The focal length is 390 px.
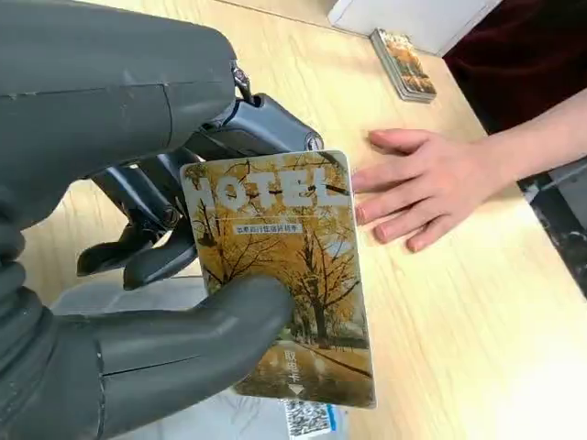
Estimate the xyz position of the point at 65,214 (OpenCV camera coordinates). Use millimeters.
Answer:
(-97, -2, 166)

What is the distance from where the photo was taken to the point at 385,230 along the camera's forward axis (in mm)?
267

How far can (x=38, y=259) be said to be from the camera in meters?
0.153

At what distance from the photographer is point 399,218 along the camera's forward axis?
0.895 ft

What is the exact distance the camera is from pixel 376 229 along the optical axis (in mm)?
270

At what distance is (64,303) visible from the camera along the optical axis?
0.490ft

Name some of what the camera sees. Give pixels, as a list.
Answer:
- hotel card [284, 276]

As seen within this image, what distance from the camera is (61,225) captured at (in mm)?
163

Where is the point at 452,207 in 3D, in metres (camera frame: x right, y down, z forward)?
(0.115, -0.009, 0.283)

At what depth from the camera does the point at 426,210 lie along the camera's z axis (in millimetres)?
275

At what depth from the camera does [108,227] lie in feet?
0.565
